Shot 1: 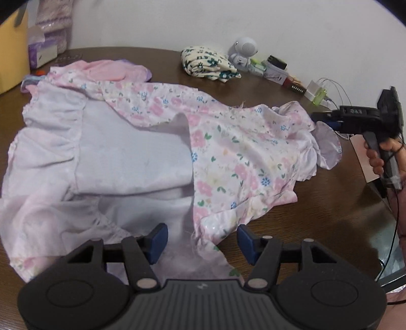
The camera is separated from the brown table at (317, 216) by 24.4 cm.
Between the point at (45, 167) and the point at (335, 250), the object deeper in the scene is the point at (335, 250).
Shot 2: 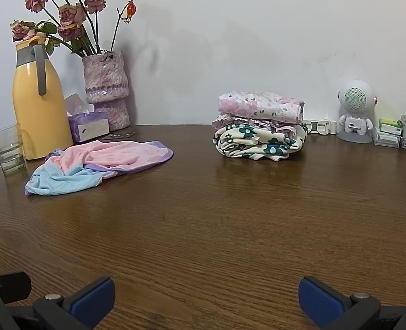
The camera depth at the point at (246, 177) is 40.9 cm.
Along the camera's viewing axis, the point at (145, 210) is 34.4 cm out.
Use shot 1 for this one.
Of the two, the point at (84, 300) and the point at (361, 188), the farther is the point at (361, 188).
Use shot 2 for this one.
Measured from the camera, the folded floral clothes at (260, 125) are 46.1 cm away.
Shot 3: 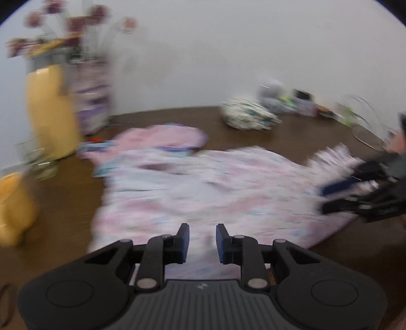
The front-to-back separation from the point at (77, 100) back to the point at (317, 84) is 23.4 cm.
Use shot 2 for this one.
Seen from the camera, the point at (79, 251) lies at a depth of 26.9 cm.
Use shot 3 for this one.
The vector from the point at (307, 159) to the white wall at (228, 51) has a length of 50.5 cm.
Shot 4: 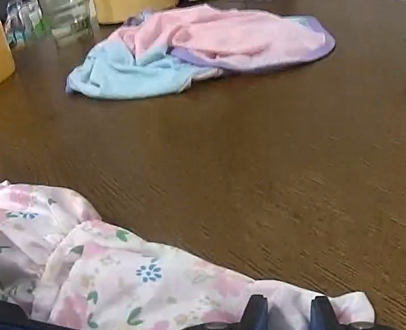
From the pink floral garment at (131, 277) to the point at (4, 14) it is 285.6 cm.
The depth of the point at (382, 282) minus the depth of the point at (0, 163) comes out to -17.2 cm.
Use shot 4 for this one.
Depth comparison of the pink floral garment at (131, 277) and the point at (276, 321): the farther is the pink floral garment at (131, 277).
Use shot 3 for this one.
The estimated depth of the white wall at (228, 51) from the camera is 58.1 cm.
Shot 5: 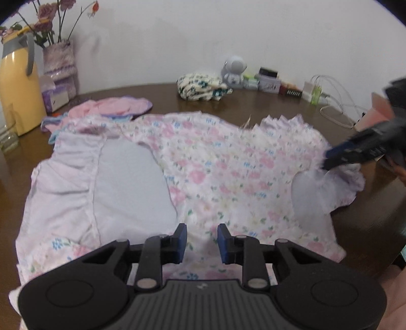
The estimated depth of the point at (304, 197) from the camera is 22.8 cm.
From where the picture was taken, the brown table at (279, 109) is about 52.0 cm away.
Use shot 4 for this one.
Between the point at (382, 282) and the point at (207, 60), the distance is 27.8 cm.
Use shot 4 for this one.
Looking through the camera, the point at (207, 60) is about 39.3 cm away.
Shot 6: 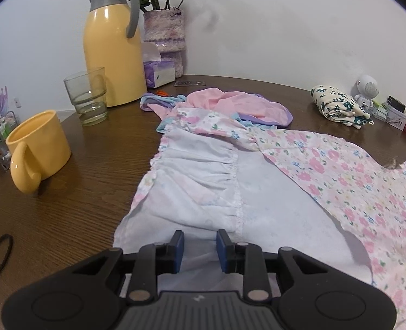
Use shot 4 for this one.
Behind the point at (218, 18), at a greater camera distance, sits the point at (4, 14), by 201.0 cm.
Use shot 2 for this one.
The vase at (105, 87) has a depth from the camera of 79.4 cm.
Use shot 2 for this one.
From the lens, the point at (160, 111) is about 86.1 cm away.
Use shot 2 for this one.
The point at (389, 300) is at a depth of 16.8 cm.
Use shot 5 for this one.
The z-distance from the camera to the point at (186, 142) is 30.4 cm.
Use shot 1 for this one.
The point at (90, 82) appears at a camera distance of 23.8 cm.
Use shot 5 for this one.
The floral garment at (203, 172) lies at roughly 24.9 cm from the camera.
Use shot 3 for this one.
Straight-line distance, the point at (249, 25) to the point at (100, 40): 57.0 cm.
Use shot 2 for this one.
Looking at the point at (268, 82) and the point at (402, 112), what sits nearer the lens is the point at (402, 112).
